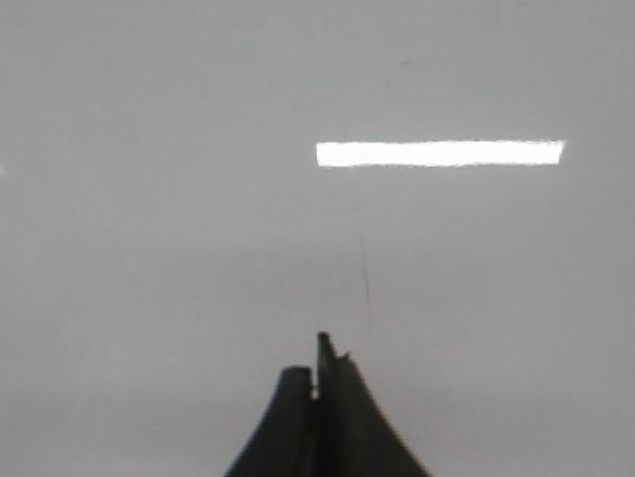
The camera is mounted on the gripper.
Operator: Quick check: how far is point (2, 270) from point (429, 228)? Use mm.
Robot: 193
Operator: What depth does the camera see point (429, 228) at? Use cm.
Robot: 30.7
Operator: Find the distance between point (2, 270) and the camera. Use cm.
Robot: 32.7
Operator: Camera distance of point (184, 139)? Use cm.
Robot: 31.8
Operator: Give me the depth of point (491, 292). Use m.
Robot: 0.305
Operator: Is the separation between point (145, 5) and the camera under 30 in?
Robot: Yes.
